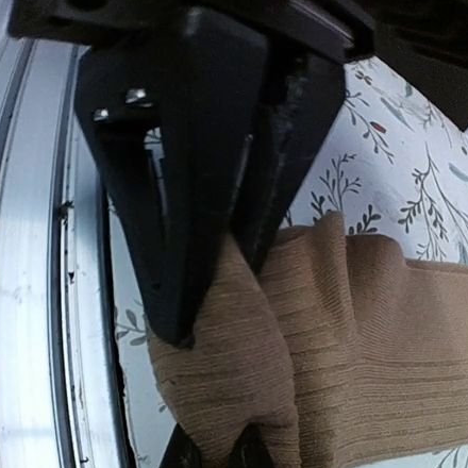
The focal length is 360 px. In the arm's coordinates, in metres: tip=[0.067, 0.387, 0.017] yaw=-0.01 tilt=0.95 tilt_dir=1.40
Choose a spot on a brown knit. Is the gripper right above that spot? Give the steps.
Brown knit: pixel (410, 357)
Spot straight below the gripper: (217, 435)
Offset right in the picture ≈ 0.078 m
Offset up in the picture ≈ 0.021 m
Picture right, in the arm's axes = (cos(yaw), sin(yaw)) = (cos(-0.01), sin(-0.01)) = (1.000, -0.010)
Picture up, in the arm's axes = (-sin(yaw), cos(yaw)) = (0.010, 1.000)
Move = offset right * picture right + offset up * picture up = 0.078 * (1.000, -0.010) + 0.021 * (0.010, 1.000) = (0.078, 0.020) m
Target = tip + move = (0.067, 0.387) + (0.078, 0.020) = (0.145, 0.407) m
Distance to move = sqrt(0.078^2 + 0.020^2) = 0.081 m
Lined up (within 0.02 m)? 0.081 >= 0.02, so no
